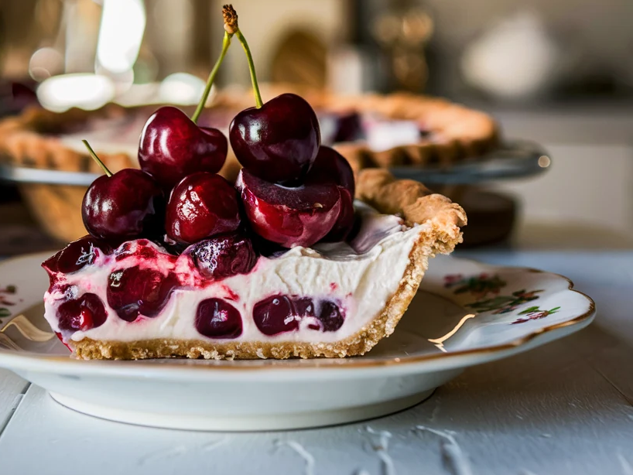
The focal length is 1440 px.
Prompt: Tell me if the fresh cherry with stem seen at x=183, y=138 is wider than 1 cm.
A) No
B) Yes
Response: B

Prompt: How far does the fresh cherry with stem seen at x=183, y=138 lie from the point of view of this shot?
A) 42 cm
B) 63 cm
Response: A

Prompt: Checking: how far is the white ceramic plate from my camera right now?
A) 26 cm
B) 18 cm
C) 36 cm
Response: C

